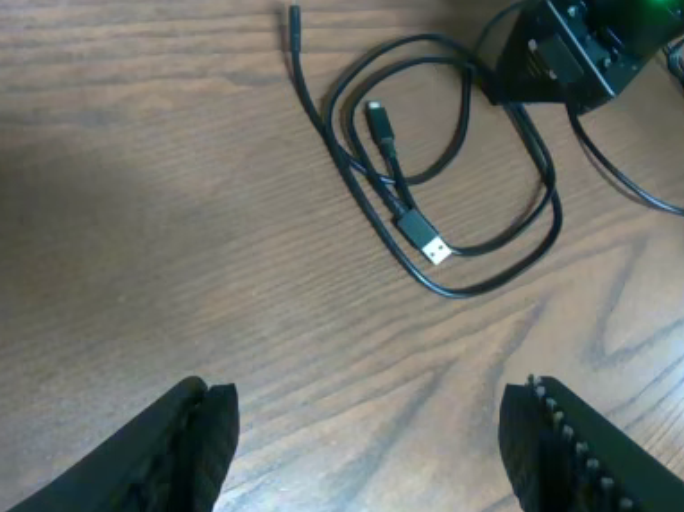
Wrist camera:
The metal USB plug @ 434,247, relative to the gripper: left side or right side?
Right.

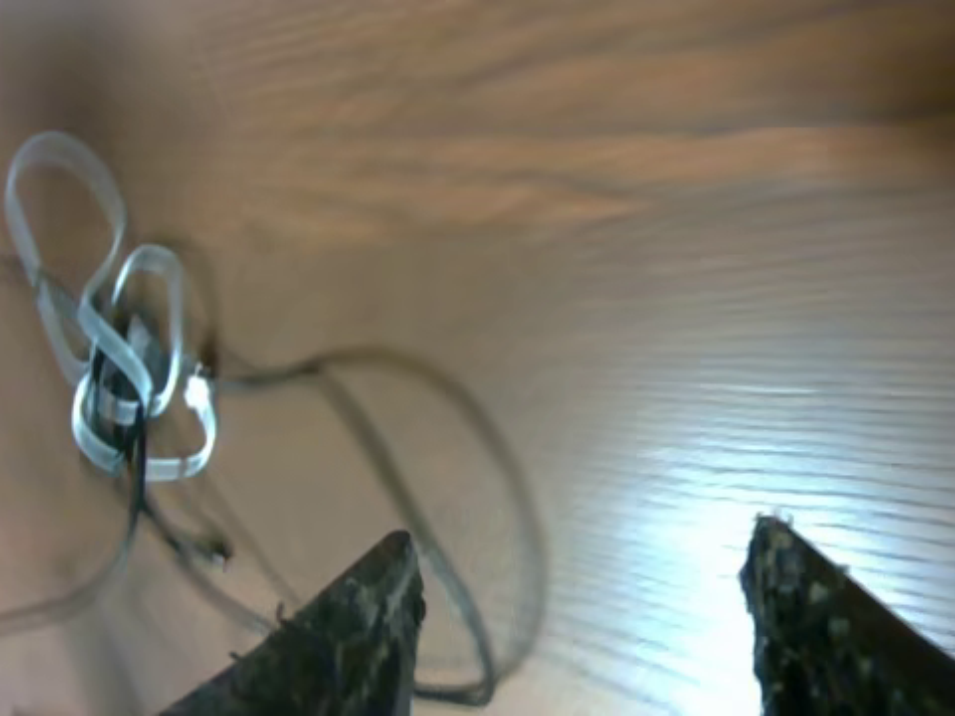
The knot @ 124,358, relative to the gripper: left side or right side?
Left.

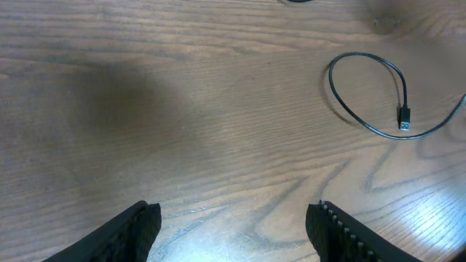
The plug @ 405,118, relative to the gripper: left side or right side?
Right.

